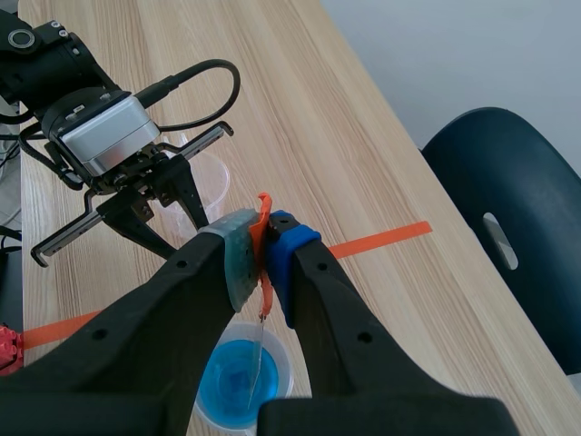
Query: Length of the straight line joining the point at (16, 151) and the blue solution at pixel (238, 377) (centimetres)? A rough figure will do. Digits only.
Result: 132
Query: Kindly provide the distance between the point at (443, 17) and the point at (496, 343). Measure in centimetres. A rough figure will do. Digits only.
Result: 76
Query: how far the point at (376, 242) from the point at (166, 282)
Measure in centimetres. A rough figure will do. Digits only.
Result: 44
Query: I need to know which is nearer the camera, the blue solution at pixel (238, 377) or the point at (166, 282).
Result: point at (166, 282)
